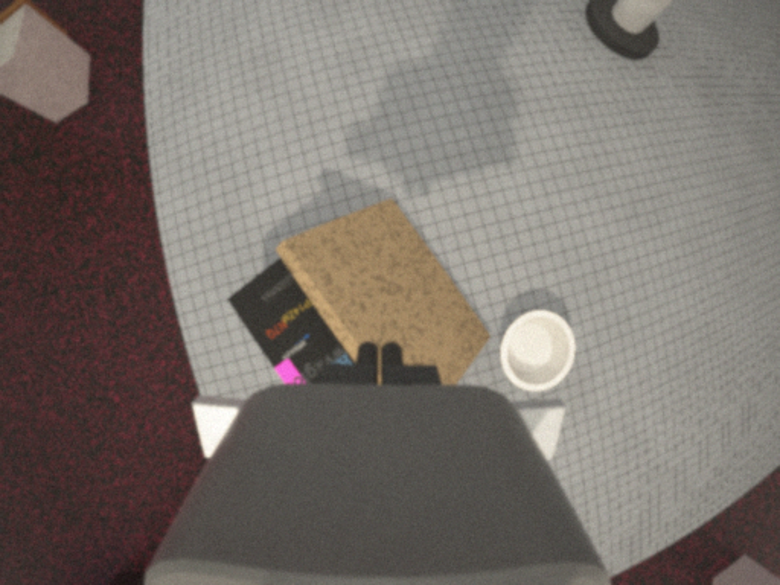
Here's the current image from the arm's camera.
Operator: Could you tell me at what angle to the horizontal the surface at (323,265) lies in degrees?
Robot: 48
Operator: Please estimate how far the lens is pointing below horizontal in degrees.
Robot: 90
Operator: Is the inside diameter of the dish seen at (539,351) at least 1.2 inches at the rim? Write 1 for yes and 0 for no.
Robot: 1
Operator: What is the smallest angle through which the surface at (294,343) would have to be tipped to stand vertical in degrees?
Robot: 90
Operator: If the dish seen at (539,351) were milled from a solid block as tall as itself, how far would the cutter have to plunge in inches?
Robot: 0.8
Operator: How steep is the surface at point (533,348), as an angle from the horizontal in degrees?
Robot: 0
